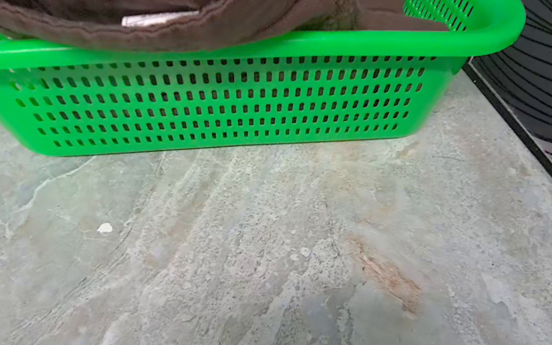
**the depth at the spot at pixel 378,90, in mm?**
I'd estimate 235 millimetres.

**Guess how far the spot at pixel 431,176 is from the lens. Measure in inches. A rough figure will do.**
Its depth is about 10 inches.

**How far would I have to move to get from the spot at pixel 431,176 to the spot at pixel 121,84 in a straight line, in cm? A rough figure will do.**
The distance is about 21 centimetres.

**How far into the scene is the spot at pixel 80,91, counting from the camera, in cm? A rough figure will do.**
About 21 centimetres.

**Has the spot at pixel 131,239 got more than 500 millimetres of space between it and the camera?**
no

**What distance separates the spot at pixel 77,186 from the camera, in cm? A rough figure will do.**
About 25 centimetres.

